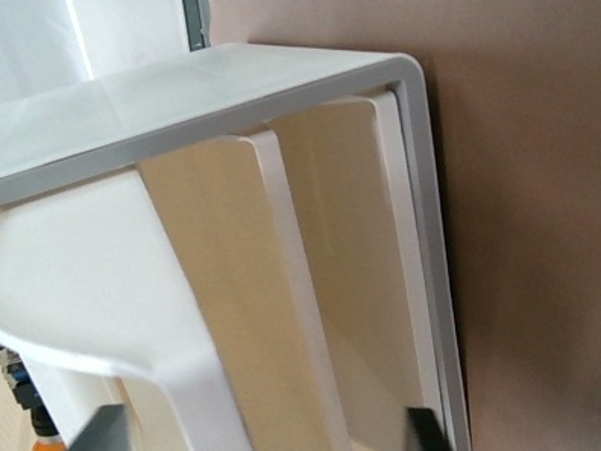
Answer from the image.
**Question:** dist the surface at (x=439, y=175) to the surface at (x=383, y=422)? Reply in plain English.
**Answer:** approx 19.2 centimetres

**Question:** Compared with the surface at (x=237, y=425), is the surface at (x=383, y=422) farther from the camera?
**Answer:** Yes.

**Question:** camera to the surface at (x=155, y=293) distance pls
Reply in plain English.
**Answer:** Maybe 17.3 centimetres.

**Question:** If I'm looking through this camera, how far away is the surface at (x=204, y=368)? Reply in plain English.
**Answer:** 14.8 centimetres, roughly.

**Question:** Estimate the distance from the camera to the surface at (x=595, y=128). Reply in plain English.
**Answer:** I'd estimate 21.2 centimetres.

**Question:** Estimate how far from the lens the surface at (x=392, y=374) is. Reply in plain English.
**Answer:** It's about 41.1 centimetres away.

